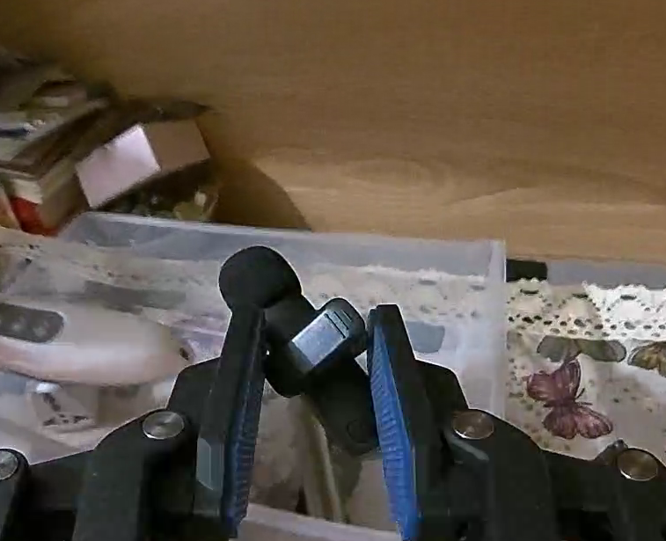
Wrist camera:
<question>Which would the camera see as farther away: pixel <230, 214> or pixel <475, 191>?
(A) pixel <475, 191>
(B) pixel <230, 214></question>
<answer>B</answer>
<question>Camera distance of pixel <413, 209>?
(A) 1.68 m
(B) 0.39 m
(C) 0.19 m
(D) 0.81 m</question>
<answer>B</answer>
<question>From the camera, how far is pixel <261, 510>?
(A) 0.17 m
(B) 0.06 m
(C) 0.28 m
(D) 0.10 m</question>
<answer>A</answer>
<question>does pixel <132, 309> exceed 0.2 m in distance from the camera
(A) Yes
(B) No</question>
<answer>A</answer>
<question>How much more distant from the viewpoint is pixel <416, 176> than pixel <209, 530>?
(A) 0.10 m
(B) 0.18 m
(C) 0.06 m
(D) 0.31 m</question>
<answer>D</answer>
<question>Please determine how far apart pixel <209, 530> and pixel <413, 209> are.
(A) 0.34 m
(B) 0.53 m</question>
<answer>A</answer>
